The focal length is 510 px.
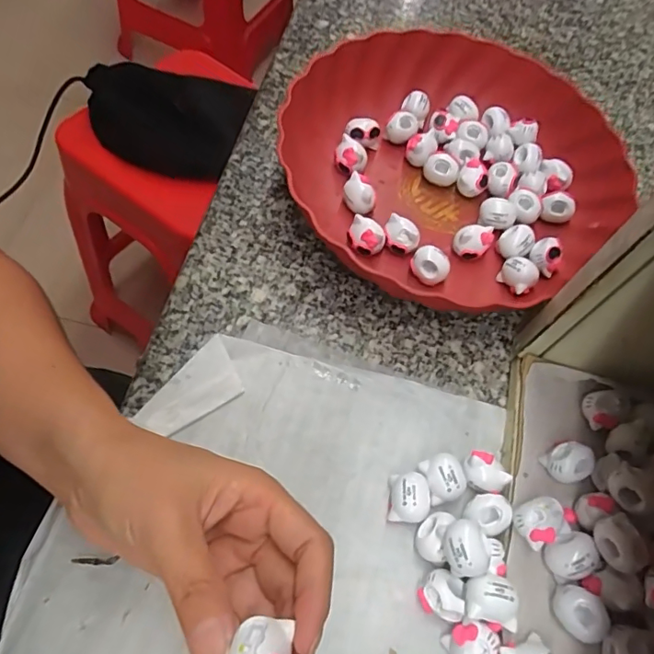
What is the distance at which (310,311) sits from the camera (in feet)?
1.092

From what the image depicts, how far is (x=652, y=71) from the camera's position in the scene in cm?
50.2

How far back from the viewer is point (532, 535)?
24.6cm

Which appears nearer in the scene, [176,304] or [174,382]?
[174,382]

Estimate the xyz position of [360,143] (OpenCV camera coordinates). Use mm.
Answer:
(25, -136, 389)

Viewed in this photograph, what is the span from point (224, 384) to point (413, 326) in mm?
127

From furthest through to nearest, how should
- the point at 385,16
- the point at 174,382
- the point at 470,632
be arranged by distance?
the point at 385,16
the point at 174,382
the point at 470,632

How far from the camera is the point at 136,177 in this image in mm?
709

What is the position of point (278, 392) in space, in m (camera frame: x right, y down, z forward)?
(-0.028, 0.038, 0.299)

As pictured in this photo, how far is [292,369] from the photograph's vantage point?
0.307m

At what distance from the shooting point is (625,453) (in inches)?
10.64

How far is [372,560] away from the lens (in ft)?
0.854

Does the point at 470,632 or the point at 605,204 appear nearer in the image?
the point at 470,632

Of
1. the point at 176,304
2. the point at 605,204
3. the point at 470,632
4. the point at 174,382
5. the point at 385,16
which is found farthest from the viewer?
the point at 385,16

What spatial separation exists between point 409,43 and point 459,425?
11.97 inches

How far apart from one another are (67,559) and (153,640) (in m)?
0.057

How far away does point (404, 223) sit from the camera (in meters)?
0.348

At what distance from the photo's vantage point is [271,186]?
1.249ft

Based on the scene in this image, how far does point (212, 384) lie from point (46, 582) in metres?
0.122

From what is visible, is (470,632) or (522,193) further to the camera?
(522,193)

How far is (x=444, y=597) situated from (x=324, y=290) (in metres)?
0.193

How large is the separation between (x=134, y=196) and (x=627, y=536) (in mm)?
663

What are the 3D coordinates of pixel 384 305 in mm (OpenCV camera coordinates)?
(38, -14, 341)
